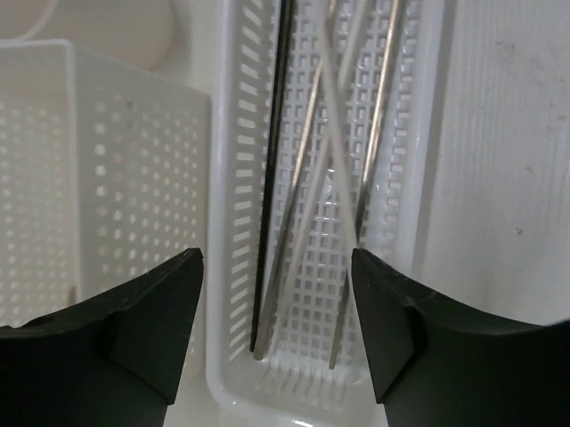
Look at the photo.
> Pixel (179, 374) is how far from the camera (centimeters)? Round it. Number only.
12
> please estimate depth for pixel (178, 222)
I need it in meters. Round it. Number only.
0.21
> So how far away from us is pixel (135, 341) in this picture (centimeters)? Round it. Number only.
9
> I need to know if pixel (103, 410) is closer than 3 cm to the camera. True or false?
False
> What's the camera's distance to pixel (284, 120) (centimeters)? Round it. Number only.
21
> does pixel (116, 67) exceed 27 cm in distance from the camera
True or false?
False
